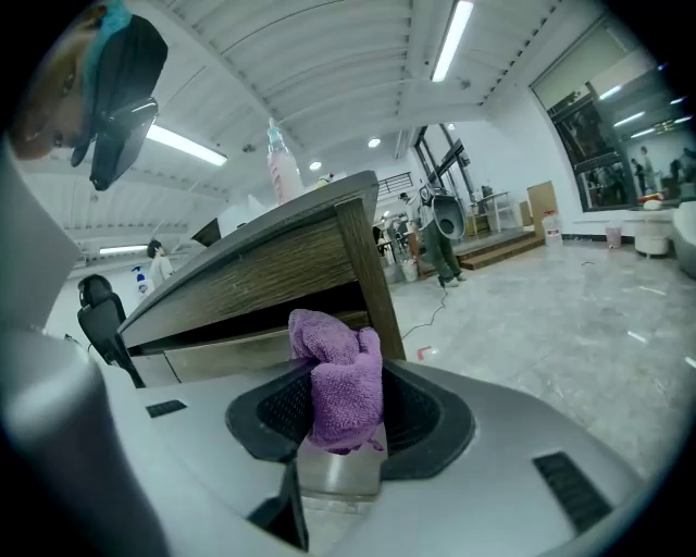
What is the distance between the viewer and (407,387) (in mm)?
76

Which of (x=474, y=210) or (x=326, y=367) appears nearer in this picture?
(x=326, y=367)

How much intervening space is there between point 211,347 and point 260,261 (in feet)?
0.42

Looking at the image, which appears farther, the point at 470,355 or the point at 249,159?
the point at 249,159

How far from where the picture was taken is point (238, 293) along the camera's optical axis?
135 millimetres

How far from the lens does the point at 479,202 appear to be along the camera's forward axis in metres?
2.75

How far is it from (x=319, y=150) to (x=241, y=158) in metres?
1.32

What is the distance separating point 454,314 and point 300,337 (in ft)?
4.70

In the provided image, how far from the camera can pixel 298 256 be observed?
0.398 ft

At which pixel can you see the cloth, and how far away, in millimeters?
[339,374], 89 millimeters

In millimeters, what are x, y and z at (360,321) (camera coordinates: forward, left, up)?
(132, -10, -35)

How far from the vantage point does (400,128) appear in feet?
7.50

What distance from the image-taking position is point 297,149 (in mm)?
2300

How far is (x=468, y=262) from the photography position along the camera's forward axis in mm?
2057

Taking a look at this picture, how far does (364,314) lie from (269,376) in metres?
0.08

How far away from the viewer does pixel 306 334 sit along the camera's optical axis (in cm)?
10.5

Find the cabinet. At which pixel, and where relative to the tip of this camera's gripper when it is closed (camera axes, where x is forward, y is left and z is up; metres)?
(261,272), offset (0.021, 0.064, 0.058)

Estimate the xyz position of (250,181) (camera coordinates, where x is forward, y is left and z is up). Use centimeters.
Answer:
(270.9, 191.2, 193.1)

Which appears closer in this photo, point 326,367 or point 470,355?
point 326,367
